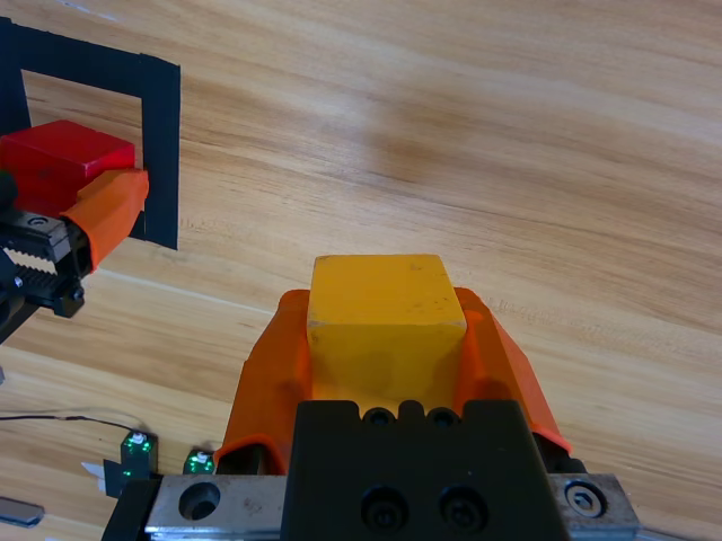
Kindly provide the distance between the point at column 91, row 440 and the point at column 592, row 68. Report lengths in cm.
Straight line: 43.5 cm.
Kindly provide the distance between the point at column 588, row 58 and the point at column 319, row 87. Report lengths in cm.
Straight line: 11.8 cm.
Kindly provide the distance between the point at column 667, row 331 and the point at column 289, row 144. Report lengths in cm.
Straight line: 23.5 cm.
At what distance from the camera does the point at column 667, row 331 appear (cm)?
Around 25.1 cm.
